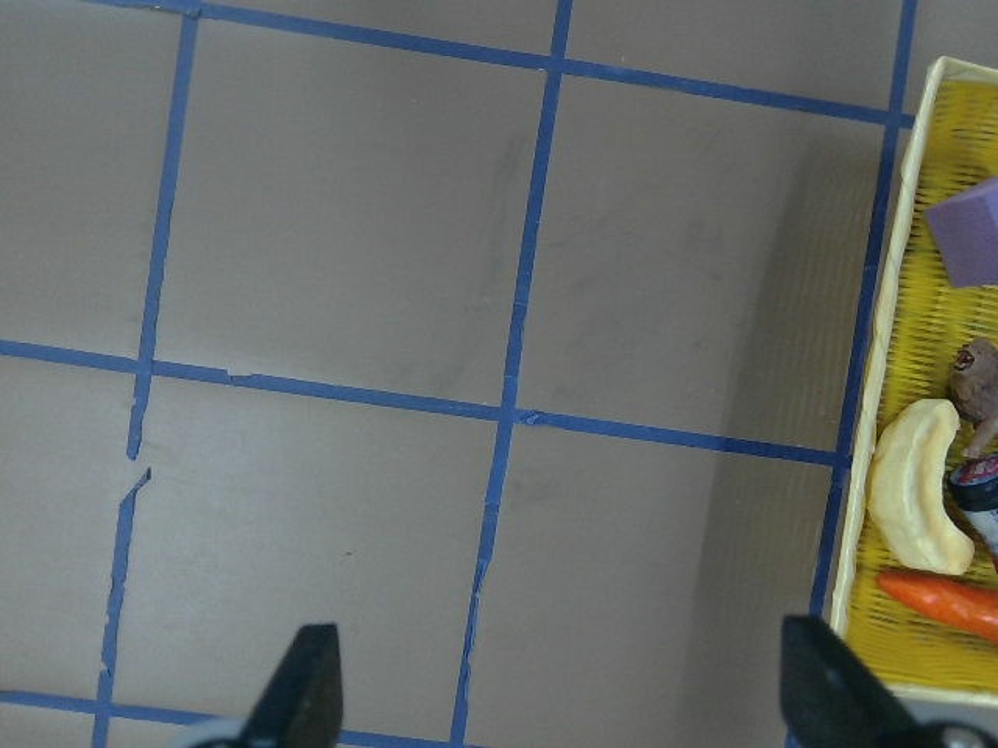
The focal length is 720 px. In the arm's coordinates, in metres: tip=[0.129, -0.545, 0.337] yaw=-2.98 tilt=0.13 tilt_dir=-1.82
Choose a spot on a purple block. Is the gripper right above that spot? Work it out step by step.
Purple block: pixel (964, 218)
Going straight down, the gripper lands at: (499, 468)
Error right in the picture ≈ 0.292 m
Error up in the picture ≈ 0.155 m
Picture right, in the arm's axes = (cos(yaw), sin(yaw)) = (cos(-2.98), sin(-2.98)) = (-0.987, -0.161)
Picture up, in the arm's axes = (-sin(yaw), cos(yaw)) = (0.161, -0.987)
Move = error right × picture right + error up × picture up = 0.292 × (-0.987, -0.161) + 0.155 × (0.161, -0.987) = (-0.263, -0.200) m
New position = tip + move = (0.129, -0.545) + (-0.263, -0.200) = (-0.134, -0.745) m
Length of the move = √((-0.263)² + (-0.200)²) = 0.330 m
Lined up (within 0.02 m)? 0.330 ≥ 0.02, so no
